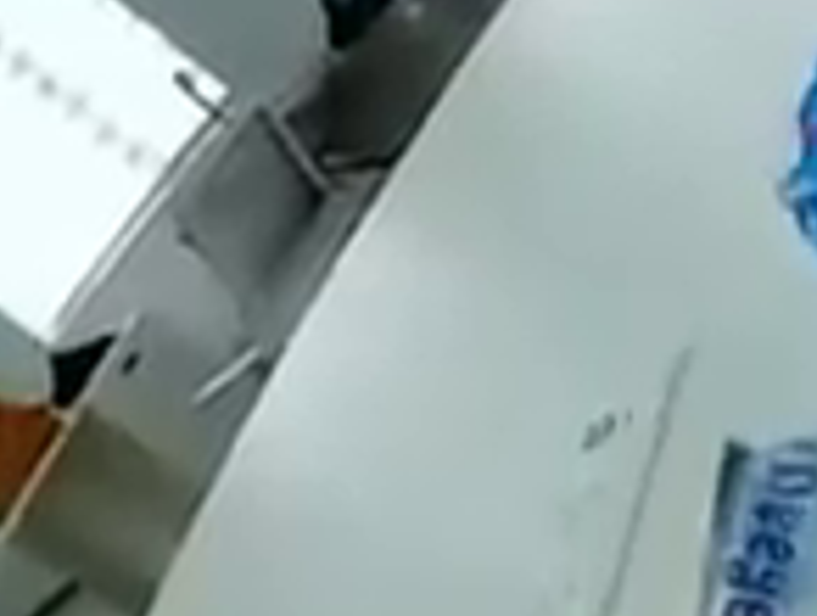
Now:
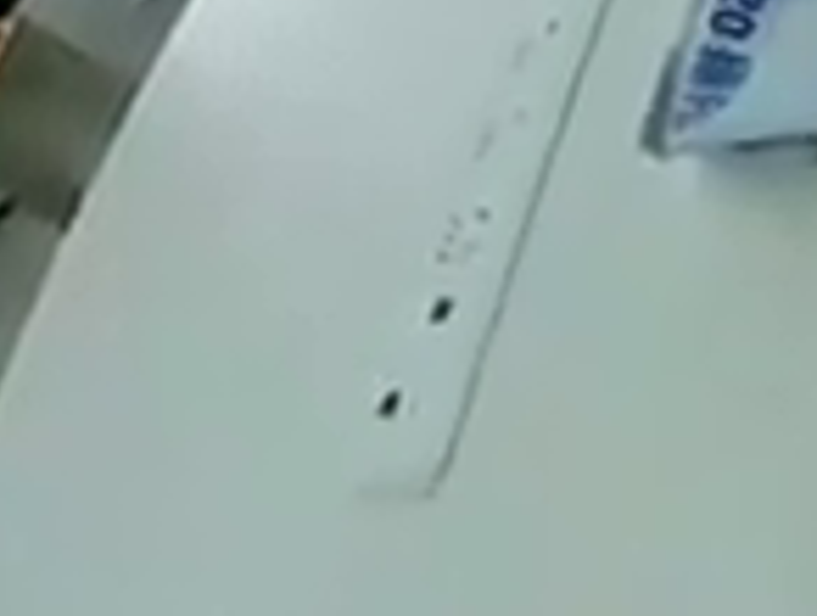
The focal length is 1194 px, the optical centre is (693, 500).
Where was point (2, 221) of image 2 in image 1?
[69, 602]
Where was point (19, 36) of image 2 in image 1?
[82, 426]
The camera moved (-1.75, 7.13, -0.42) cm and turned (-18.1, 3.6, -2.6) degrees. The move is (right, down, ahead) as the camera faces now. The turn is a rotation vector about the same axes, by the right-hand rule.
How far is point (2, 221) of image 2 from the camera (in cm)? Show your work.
In image 1: (69, 602)
Lens distortion: too large to triangulate
Depth ~ 280.2 cm
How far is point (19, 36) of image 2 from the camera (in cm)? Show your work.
In image 1: (82, 426)
Lens distortion: too large to triangulate
Depth ~ 249.4 cm
